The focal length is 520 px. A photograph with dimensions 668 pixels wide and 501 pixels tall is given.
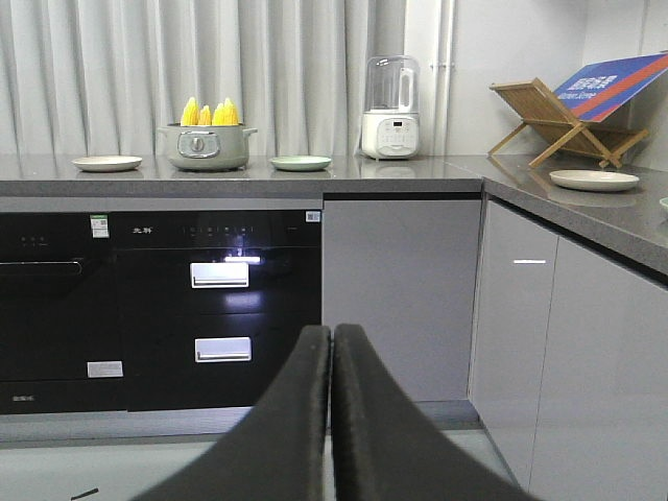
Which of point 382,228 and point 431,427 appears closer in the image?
point 431,427

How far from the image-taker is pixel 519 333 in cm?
125.9

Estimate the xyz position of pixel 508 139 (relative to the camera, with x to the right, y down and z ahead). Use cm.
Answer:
(68.3, -37.3, 202.8)

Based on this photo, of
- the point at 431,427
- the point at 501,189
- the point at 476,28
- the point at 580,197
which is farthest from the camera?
the point at 476,28

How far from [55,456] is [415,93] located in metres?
1.634

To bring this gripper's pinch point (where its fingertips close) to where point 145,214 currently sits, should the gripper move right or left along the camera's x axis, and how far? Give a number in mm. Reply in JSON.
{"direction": "left", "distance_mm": 516}

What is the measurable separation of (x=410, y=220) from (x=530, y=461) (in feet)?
2.195

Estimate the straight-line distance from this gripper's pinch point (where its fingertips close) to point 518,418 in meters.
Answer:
1.308

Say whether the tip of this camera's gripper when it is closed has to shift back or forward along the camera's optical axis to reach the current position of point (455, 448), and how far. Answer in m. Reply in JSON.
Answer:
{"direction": "back", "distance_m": 0.049}

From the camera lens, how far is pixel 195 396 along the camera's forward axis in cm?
159.4

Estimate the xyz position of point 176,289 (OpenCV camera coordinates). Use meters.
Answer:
(-0.450, 0.158, 1.495)

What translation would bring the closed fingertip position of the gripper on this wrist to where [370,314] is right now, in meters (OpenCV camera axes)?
(0.109, 0.210, 1.433)

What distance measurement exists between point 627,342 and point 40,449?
161.8 cm

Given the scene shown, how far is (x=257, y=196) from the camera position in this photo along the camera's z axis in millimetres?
1430

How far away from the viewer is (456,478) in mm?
63

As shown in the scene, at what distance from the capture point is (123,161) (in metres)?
1.566

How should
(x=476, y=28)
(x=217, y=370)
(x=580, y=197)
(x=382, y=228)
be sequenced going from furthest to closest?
(x=476, y=28), (x=217, y=370), (x=382, y=228), (x=580, y=197)

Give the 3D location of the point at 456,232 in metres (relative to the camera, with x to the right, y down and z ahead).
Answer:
(0.355, -0.007, 1.496)

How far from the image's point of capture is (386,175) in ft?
4.886

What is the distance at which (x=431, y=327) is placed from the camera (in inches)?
62.09

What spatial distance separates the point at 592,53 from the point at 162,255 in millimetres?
1680

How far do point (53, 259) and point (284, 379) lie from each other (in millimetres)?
1553

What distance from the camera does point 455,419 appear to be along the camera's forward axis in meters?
1.680

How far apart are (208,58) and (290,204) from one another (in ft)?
2.687

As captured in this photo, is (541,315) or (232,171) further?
(232,171)

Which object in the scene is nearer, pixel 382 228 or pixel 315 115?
pixel 382 228

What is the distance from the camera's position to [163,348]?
5.056 feet
